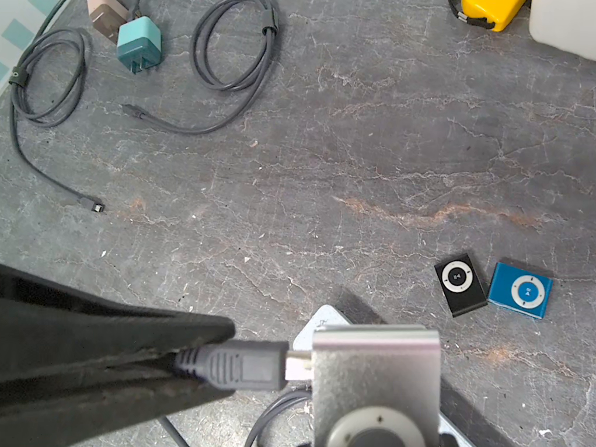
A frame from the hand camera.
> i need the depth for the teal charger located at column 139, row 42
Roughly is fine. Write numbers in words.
nineteen inches
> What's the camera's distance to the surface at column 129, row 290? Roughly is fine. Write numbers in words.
sixteen inches
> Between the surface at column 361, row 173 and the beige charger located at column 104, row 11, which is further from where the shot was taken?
the beige charger located at column 104, row 11
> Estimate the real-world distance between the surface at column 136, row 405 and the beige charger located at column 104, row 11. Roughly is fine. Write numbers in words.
twenty-one inches
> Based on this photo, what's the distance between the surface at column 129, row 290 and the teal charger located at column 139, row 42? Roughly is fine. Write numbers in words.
ten inches
